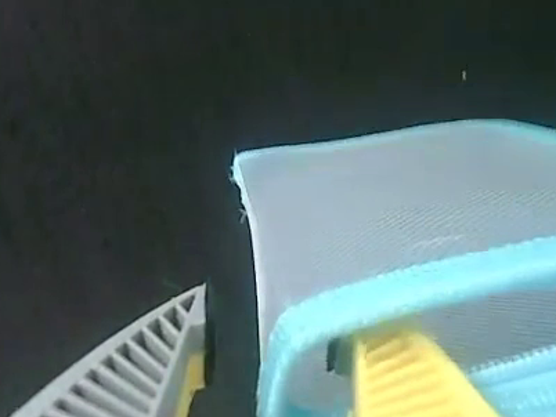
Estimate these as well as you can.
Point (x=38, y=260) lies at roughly 12.9 inches from the camera.
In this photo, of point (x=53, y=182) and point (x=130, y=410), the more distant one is point (x=53, y=182).
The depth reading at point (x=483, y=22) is 12.6 inches.
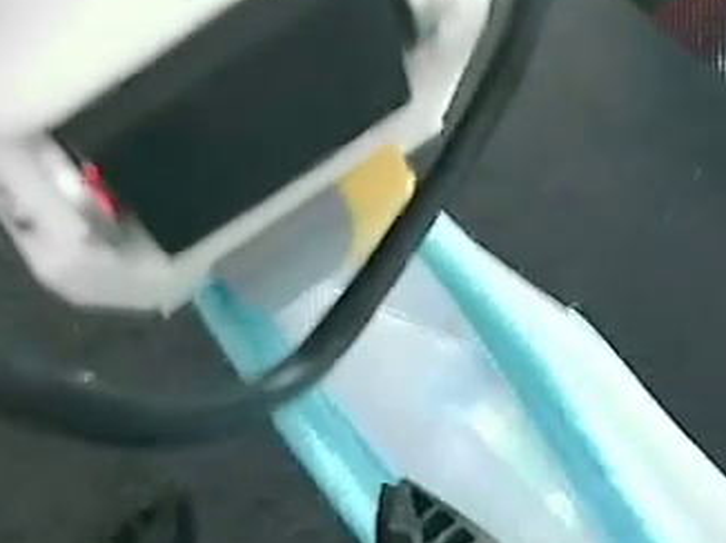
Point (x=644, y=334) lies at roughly 14.0 inches from the camera.
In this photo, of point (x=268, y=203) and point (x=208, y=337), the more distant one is point (x=208, y=337).
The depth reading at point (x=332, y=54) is 4.1 inches.
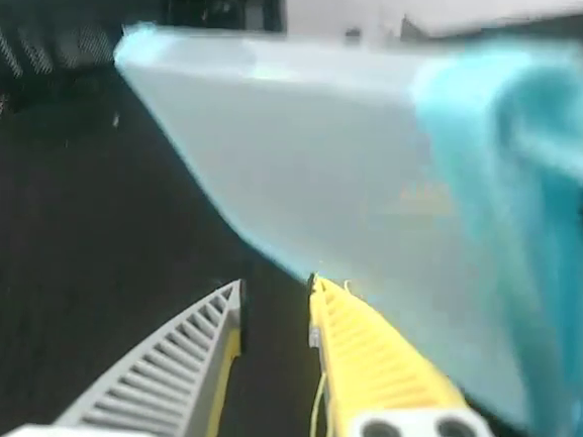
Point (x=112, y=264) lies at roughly 10.6 inches from the camera.
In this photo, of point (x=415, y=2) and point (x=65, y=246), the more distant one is point (x=415, y=2).
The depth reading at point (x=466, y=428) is 2.9 inches.
